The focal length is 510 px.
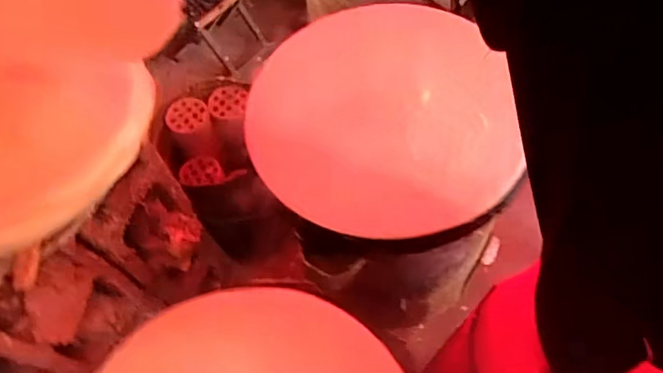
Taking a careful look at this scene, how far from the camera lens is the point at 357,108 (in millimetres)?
672

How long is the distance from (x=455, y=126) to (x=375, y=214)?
157mm

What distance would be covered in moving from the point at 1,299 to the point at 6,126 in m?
0.247

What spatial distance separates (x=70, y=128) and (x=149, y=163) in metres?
0.189

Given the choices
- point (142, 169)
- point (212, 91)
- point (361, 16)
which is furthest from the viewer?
point (212, 91)

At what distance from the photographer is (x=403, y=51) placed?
0.712 meters

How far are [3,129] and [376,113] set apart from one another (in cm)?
50.6

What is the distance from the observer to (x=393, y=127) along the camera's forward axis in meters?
0.651

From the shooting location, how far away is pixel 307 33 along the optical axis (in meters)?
0.750

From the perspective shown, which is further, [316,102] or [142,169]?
[142,169]

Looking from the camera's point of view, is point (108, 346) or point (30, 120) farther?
point (108, 346)

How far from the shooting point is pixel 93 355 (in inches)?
36.06

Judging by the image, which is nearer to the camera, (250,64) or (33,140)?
(33,140)

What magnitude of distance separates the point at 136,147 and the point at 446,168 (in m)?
0.412

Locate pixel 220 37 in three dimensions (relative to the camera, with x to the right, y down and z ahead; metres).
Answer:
(-0.360, -0.487, 1.746)

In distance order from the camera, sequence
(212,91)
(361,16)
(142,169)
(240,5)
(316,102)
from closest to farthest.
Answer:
(316,102)
(361,16)
(142,169)
(212,91)
(240,5)

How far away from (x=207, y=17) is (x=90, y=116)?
897 mm

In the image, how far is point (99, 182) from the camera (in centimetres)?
68.4

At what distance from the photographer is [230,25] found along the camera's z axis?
1713 mm

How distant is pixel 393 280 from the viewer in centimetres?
74.7

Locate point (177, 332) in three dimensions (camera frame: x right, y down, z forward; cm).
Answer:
(-15.9, 15.2, 53.5)

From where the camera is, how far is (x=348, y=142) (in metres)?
0.645

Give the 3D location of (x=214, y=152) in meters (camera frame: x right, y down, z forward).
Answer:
(-0.267, -0.077, 1.206)
